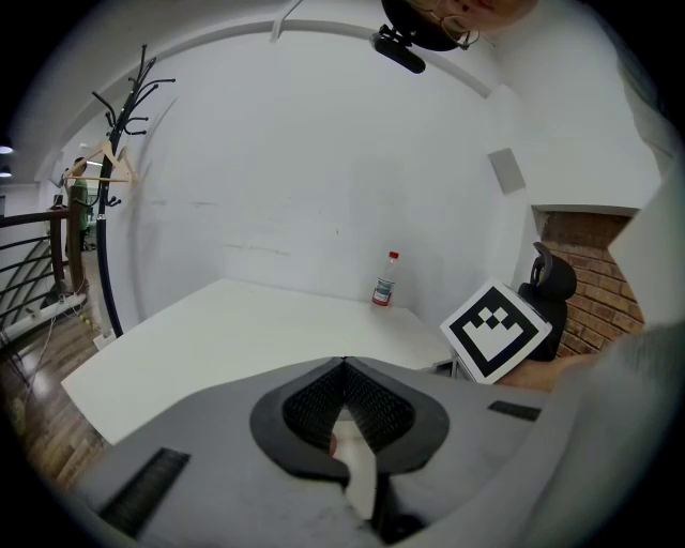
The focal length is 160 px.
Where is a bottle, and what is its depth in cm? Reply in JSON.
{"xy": [383, 290], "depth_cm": 56.0}
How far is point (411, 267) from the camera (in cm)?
67.4
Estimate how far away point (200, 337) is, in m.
0.268
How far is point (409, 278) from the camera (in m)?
0.685
